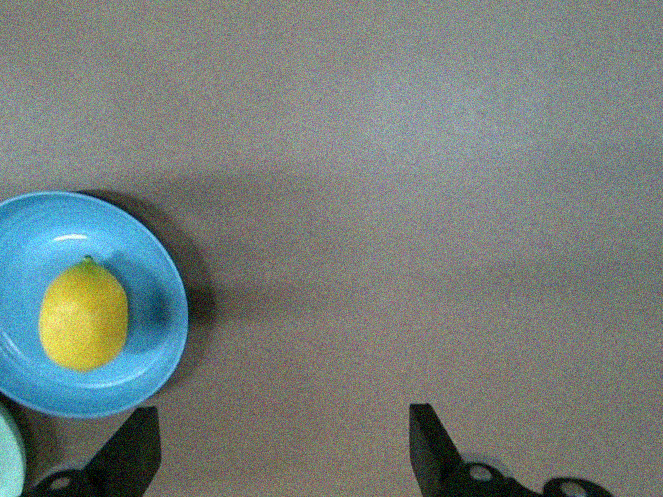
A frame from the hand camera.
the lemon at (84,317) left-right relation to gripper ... Left.
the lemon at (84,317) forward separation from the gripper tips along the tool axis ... 0.154 meters.
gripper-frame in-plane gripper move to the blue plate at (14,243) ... 0.237 meters left, 0.048 meters up.
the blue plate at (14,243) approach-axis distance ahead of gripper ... 0.198 meters.
